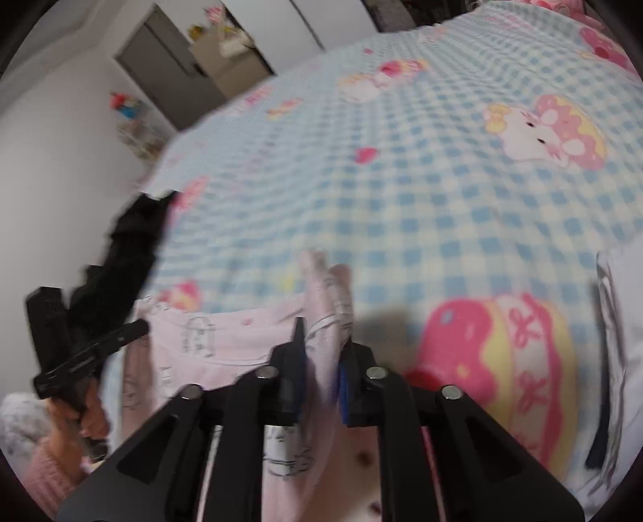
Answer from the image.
Tell me the distance between the camera and the blue-and-white gingham bedspread at 402,193. I need it in metres. Round it. Return JSON.

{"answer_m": 0.21}

From where this photo was taken, how far away is pixel 283,62, in metres? Round it. Return JSON.

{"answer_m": 1.30}

Which sits further from the lens, the dark garment at 132,241 or pixel 109,210? Return JSON.

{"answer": "pixel 109,210"}

